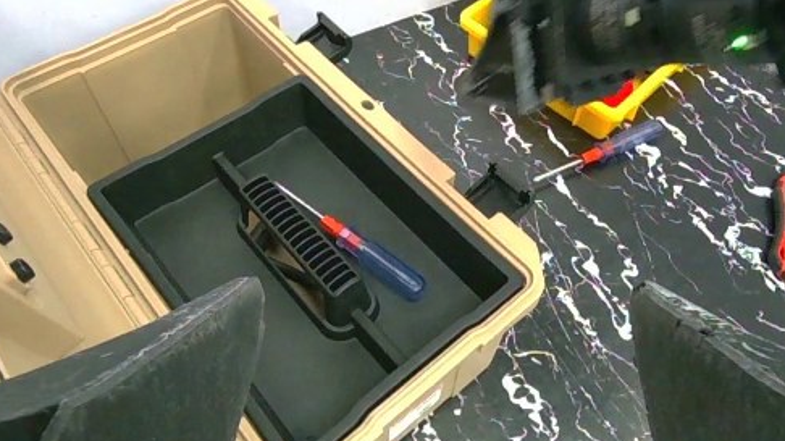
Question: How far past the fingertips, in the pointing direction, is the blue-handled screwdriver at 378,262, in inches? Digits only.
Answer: 8.2

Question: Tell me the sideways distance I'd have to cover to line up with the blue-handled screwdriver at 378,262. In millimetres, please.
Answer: 56 to the left

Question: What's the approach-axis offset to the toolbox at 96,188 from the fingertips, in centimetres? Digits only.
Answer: 24.1

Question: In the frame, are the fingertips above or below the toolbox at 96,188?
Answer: below

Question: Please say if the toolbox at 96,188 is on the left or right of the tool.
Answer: left

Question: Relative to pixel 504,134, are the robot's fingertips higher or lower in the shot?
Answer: lower

